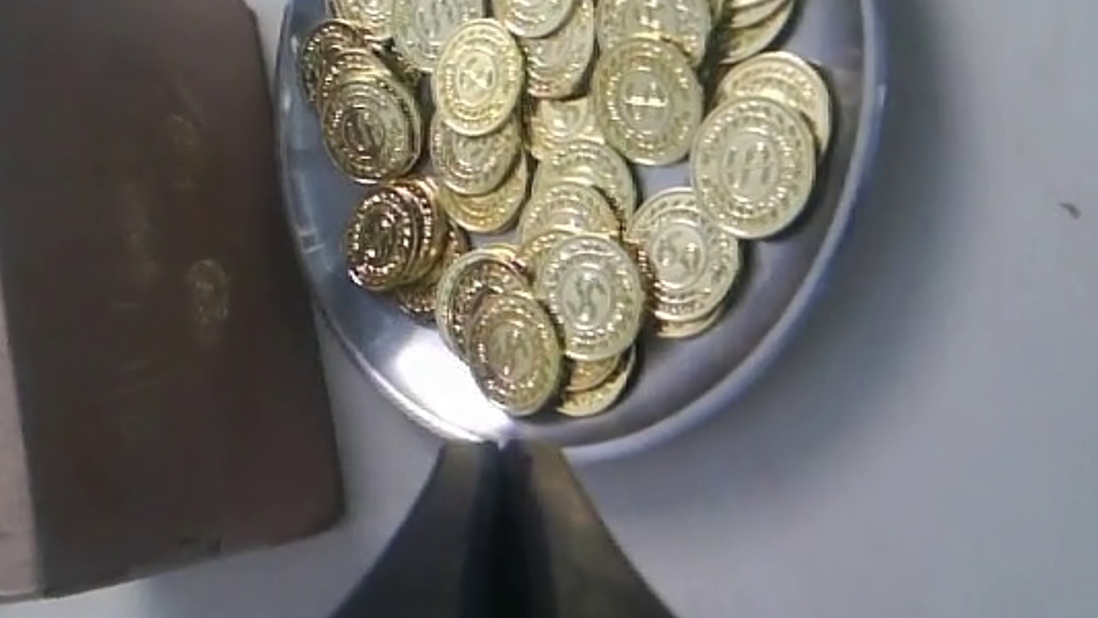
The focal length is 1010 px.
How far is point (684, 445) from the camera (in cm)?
26.5
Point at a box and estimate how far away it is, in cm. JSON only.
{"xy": [85, 394], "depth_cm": 28.5}
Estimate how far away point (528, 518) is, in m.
0.096
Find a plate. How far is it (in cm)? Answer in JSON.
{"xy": [691, 382], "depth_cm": 25.5}
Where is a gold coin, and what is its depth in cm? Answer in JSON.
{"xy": [516, 361], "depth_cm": 28.4}
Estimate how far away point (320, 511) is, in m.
0.335
